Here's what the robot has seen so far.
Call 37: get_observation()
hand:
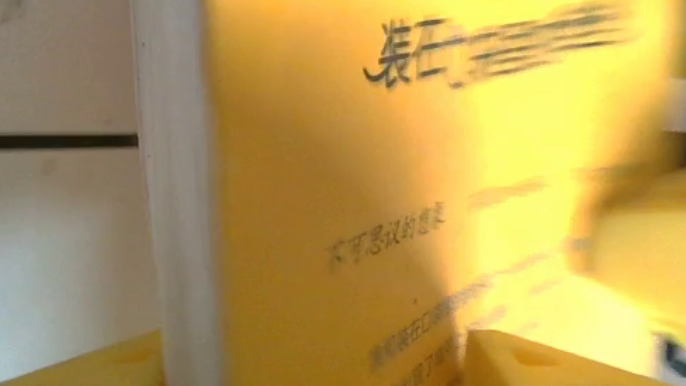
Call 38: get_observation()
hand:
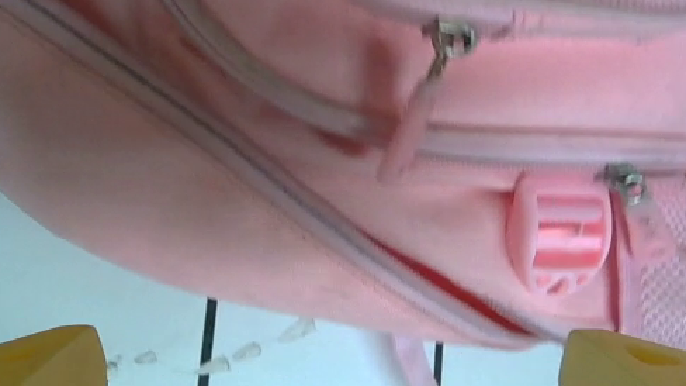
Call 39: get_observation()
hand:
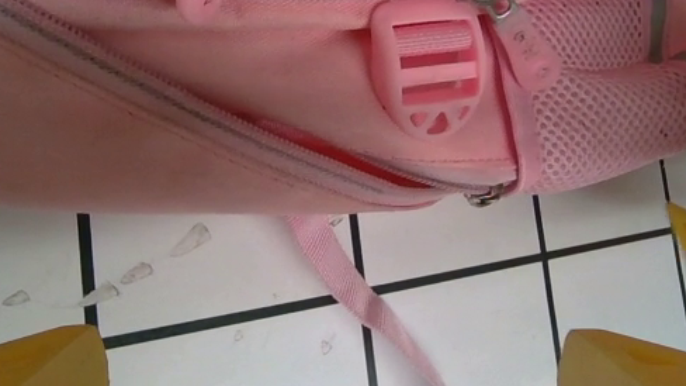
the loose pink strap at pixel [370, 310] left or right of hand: Right
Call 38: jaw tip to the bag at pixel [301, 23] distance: 77 mm
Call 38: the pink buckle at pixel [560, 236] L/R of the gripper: Right
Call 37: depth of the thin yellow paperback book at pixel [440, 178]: 89 mm
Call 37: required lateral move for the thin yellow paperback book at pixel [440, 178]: Right
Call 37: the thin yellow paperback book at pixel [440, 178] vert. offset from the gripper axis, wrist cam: Up by 29 mm
